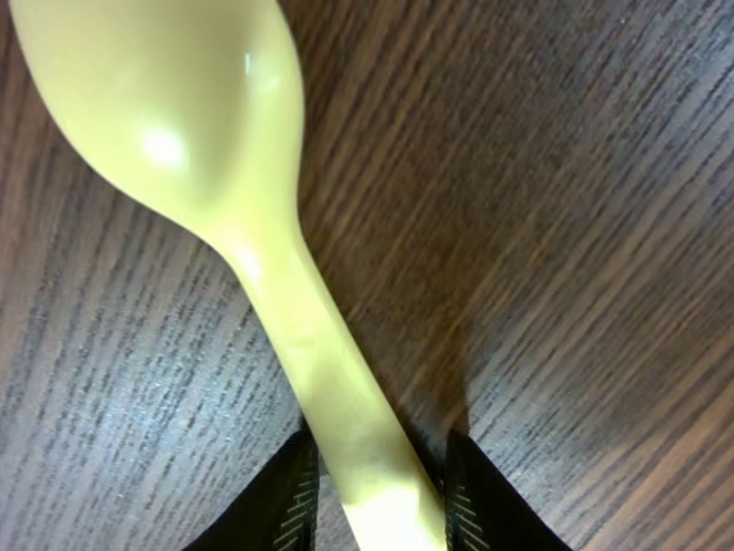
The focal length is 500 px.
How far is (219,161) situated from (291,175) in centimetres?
1.0

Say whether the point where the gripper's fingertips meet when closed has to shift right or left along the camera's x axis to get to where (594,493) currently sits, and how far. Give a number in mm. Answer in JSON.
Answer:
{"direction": "right", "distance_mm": 44}

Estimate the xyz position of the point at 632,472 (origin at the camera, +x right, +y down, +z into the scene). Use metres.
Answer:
(0.053, 0.039, 0.096)

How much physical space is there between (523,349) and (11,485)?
10.8 centimetres

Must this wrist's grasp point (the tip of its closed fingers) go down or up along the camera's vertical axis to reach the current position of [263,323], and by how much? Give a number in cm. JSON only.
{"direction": "up", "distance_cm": 2.6}

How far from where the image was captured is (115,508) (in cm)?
10.6

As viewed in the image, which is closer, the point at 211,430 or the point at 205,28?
the point at 205,28

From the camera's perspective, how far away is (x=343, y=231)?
0.082 metres

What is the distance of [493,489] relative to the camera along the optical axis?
0.069 m

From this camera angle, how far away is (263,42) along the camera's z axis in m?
0.066

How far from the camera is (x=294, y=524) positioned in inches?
2.90

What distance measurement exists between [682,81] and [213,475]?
0.109m

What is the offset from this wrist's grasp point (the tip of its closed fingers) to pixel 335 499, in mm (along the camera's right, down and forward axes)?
(-9, 11, 6)

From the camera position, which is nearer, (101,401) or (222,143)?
(222,143)

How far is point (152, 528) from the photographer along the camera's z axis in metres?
0.108

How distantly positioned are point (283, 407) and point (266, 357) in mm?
11

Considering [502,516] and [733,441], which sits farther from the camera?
[733,441]

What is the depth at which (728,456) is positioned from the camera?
0.309 feet

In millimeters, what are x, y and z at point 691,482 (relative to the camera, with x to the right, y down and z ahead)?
(65, 41, 97)

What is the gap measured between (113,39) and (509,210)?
61mm

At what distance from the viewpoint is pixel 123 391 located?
0.313 feet

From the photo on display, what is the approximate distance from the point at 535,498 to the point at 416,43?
88mm

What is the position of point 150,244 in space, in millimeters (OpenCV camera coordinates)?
(-36, -5, 84)

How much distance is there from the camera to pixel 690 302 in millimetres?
83

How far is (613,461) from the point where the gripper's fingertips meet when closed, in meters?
0.046
